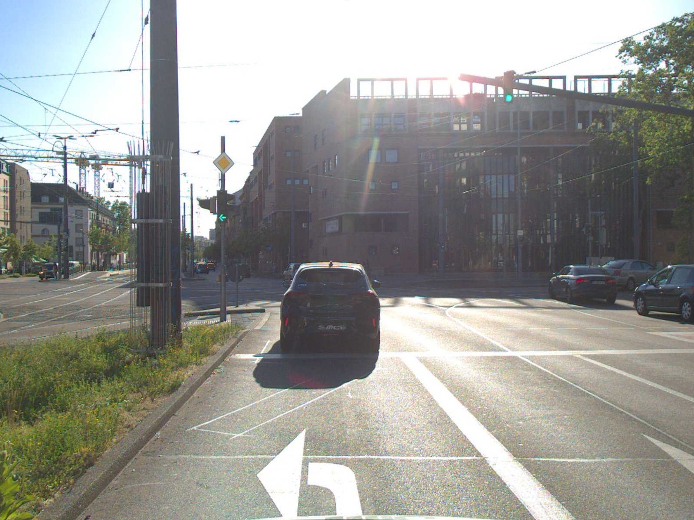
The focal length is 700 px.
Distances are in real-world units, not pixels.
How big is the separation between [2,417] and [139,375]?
6.64ft

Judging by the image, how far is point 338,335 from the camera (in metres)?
11.1

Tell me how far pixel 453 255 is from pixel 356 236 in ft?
34.1

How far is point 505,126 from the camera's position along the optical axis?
7954 centimetres

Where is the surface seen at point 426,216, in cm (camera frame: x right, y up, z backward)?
(853, 448, -7495)

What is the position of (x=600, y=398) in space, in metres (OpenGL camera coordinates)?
(2.87, -1.49, -7.93)

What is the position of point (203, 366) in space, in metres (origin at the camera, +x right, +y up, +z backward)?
(-1.92, -1.36, -9.38)

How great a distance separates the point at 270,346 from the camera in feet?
40.6

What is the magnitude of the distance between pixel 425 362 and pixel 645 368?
3158 millimetres

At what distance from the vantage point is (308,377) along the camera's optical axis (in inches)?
360

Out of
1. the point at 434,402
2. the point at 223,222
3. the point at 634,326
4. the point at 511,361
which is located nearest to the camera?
the point at 434,402

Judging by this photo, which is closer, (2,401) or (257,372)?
(2,401)

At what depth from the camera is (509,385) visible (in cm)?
869

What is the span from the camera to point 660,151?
40.3 meters

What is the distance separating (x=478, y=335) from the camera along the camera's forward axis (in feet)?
47.9

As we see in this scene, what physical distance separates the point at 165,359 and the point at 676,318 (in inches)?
612

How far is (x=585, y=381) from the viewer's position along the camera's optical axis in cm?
913

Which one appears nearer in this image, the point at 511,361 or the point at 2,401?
the point at 2,401

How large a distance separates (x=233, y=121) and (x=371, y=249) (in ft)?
171

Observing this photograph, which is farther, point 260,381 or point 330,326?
point 330,326

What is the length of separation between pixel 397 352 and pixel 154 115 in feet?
17.4

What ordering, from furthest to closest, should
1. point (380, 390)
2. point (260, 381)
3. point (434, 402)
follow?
point (260, 381)
point (380, 390)
point (434, 402)

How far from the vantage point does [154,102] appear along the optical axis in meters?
10.8
